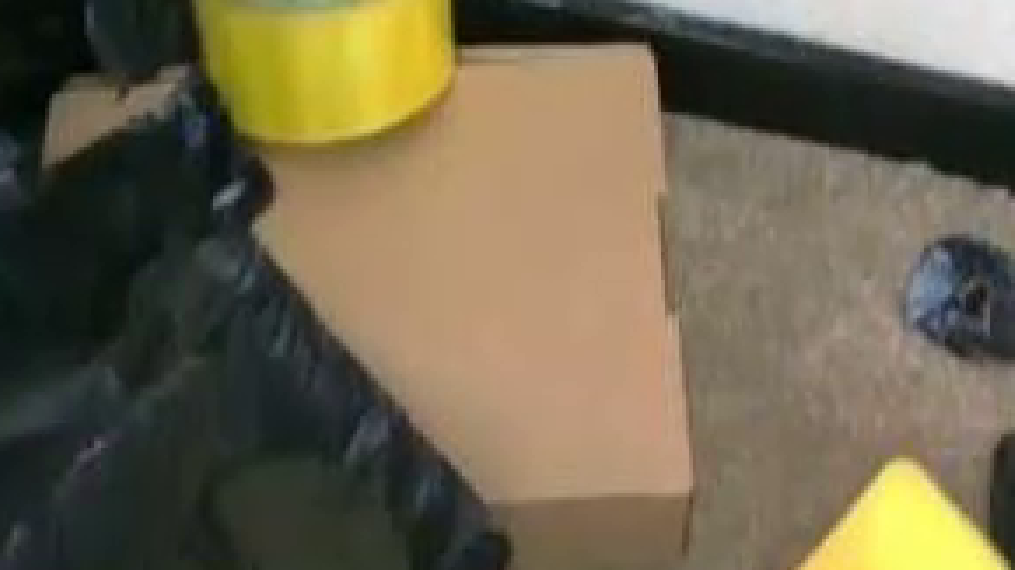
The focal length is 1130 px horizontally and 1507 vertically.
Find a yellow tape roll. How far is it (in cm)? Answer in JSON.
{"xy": [323, 8], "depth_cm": 49.2}
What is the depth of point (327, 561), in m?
0.390
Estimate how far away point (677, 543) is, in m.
0.499
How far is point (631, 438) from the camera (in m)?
0.478
